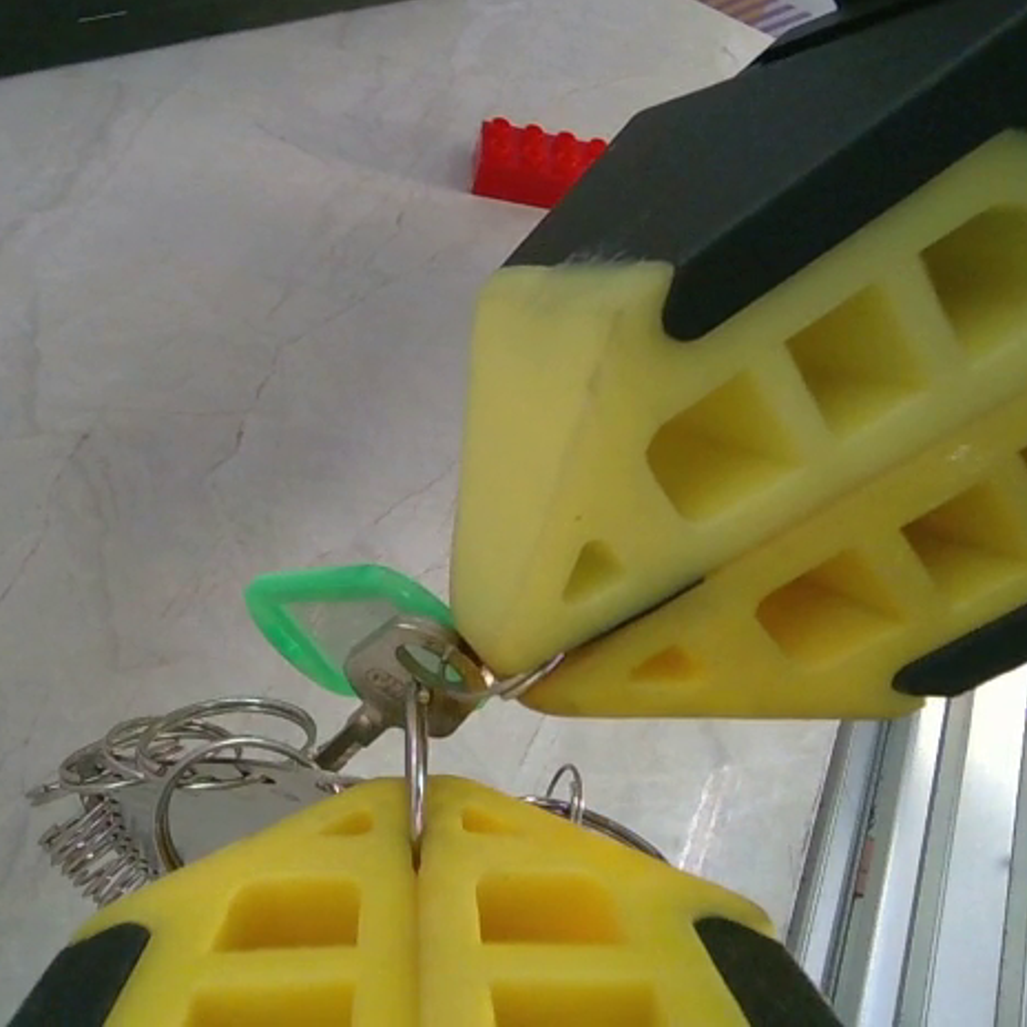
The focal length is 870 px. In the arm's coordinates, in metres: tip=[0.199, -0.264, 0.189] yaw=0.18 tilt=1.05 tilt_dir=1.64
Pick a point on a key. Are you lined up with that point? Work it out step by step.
Key: pixel (375, 671)
Spot straight below the gripper: (303, 977)
Error right in the image ≈ -0.005 m, ignoring height (the point only appears right of the landing spot because of the viewpoint)
Error up in the image ≈ 0.015 m
Image right, in the arm's axes = (cos(yaw), sin(yaw)) = (cos(0.18), sin(0.18)) = (0.984, 0.179)
Image up, in the arm's axes = (-sin(yaw), cos(yaw)) = (-0.179, 0.984)
Move = error right * image right + error up * image up = -0.005 * (0.984, 0.179) + 0.015 * (-0.179, 0.984) = (-0.008, 0.014) m
Goal = tip + move = (0.199, -0.264) + (-0.008, 0.014) = (0.191, -0.250) m
Distance to move = sqrt((-0.008)^2 + 0.014^2) = 0.016 m
Lined up (within 0.02 m)? 0.016 < 0.02, so yes
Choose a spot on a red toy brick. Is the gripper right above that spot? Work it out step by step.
Red toy brick: pixel (527, 164)
Spot straight below the gripper: (303, 977)
Error right in the image ≈ 0.082 m
Error up in the image ≈ 0.328 m
Image right, in the arm's axes = (cos(yaw), sin(yaw)) = (cos(0.18), sin(0.18)) = (0.984, 0.179)
Image up, in the arm's axes = (-sin(yaw), cos(yaw)) = (-0.179, 0.984)
Move = error right * image right + error up * image up = 0.082 * (0.984, 0.179) + 0.328 * (-0.179, 0.984) = (0.022, 0.337) m
Goal = tip + move = (0.199, -0.264) + (0.022, 0.337) = (0.221, 0.073) m
Distance to move = sqrt(0.022^2 + 0.337^2) = 0.338 m
Lined up (within 0.02 m)? 0.338 >= 0.02, so no
